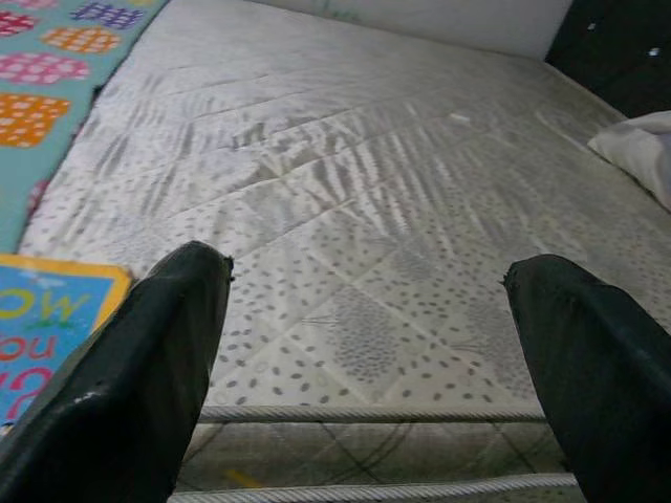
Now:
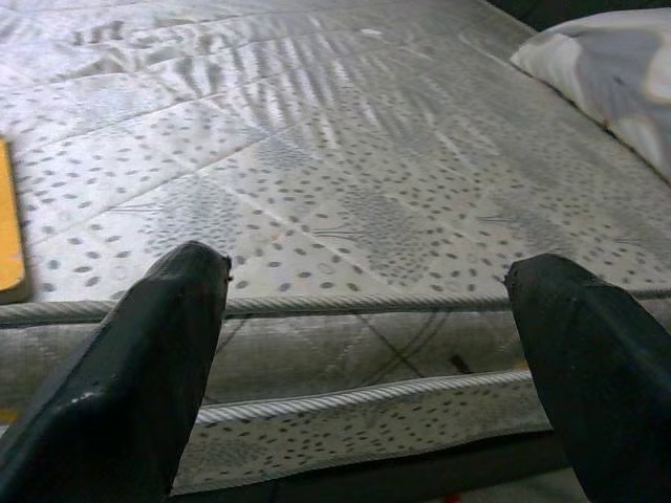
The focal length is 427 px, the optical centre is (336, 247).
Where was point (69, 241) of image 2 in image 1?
[281, 350]
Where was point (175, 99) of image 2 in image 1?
[321, 207]
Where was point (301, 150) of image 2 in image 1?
[427, 261]
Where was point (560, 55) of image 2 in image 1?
[640, 149]
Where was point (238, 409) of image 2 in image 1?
[397, 491]
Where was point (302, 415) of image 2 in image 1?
[440, 498]
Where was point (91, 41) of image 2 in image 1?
[244, 144]
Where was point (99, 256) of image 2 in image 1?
[304, 364]
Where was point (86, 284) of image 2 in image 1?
[301, 389]
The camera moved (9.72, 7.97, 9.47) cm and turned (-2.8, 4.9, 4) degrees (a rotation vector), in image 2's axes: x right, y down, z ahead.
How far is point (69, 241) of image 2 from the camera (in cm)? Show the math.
Match in image 1: (281, 350)
Lens distortion: small
Without the rotation = (281, 350) rotated by (2.8, -4.9, -4) degrees = (251, 334)
Parallax in x = 251 − 69 = 182 px
Pixels from centre = 251 − 336 = -85 px
Depth = (focal length × move right − pixels from centre × move ahead) / parallax = (427 × 9.72 − (-85) × 9.47) / 182 = (4150.44 − (-804.95)) / 182 = 4955.39 / 182 = 27.2 cm
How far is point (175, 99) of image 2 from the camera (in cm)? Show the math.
Match in image 1: (321, 207)
Lens distortion: small
Without the rotation = (321, 207) rotated by (2.8, -4.9, -4) degrees = (281, 188)
Parallax in x = 281 − 175 = 106 px
Pixels from centre = 281 − 336 = -55 px
Depth = (focal length × move right − pixels from centre × move ahead) / parallax = (427 × 9.72 − (-55) × 9.47) / 106 = (4150.44 − (-520.85)) / 106 = 4671.29 / 106 = 44.1 cm
